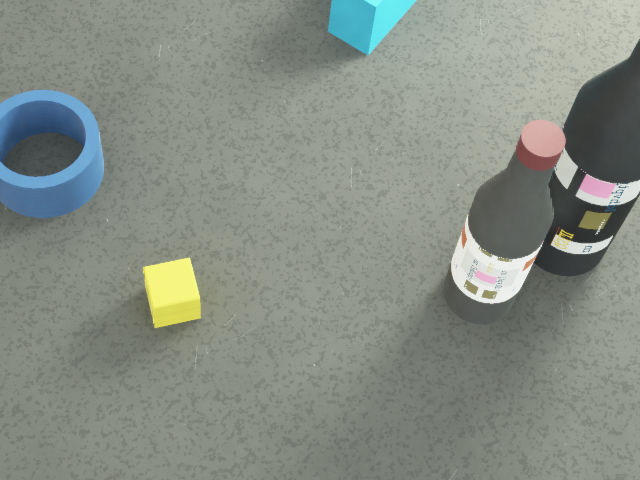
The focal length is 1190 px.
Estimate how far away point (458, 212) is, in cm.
103.6
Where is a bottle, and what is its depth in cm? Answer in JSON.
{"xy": [505, 229], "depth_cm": 85.8}
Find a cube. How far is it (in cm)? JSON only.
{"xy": [172, 292], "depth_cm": 93.7}
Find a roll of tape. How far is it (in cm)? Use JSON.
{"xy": [64, 184], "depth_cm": 96.9}
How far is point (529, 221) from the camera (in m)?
0.85
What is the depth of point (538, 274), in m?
1.01
